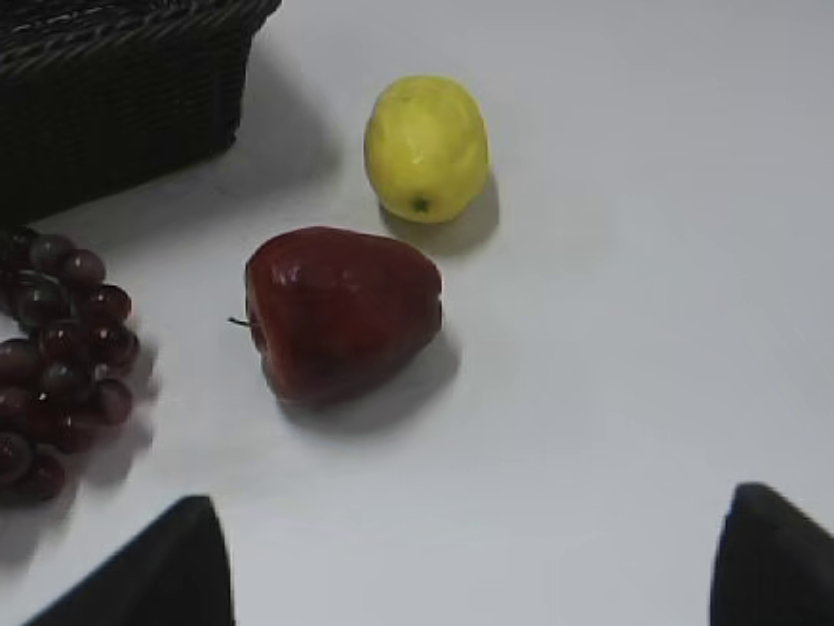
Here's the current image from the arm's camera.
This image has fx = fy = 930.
the small bright yellow dimpled lemon near (429,147) real width - 0.060 m
camera proximity the small bright yellow dimpled lemon near (429,147) vs the dark red apple near (341,314) - the dark red apple
line length the dark red apple near (341,314) to the small bright yellow dimpled lemon near (429,147) - 0.108 m
breadth of the dark red apple near (341,314) - 0.079 m
